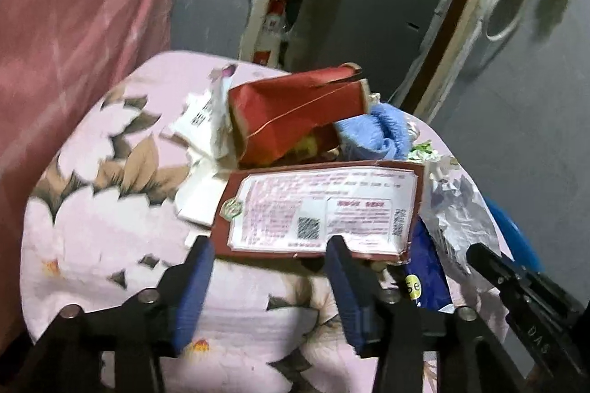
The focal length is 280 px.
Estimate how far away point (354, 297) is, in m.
0.077
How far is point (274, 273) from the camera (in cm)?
14.2
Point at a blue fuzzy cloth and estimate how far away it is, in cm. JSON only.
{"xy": [383, 129], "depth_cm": 21.3}
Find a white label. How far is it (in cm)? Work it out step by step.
Position in the image: (320, 211)
Opposite edges: (318, 253), (320, 169)
Apparent size = √((320 - 318)² + (253 - 169)²) = 84 px
Real size ≈ 4.4 cm
Distance from the camera = focal length · real size / apparent size = 280 · 4.4 / 84 = 14.7 cm
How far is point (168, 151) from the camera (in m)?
0.195
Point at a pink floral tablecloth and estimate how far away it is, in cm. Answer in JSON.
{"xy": [94, 229], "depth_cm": 13.0}
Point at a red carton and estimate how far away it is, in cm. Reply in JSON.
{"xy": [293, 111], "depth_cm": 14.3}
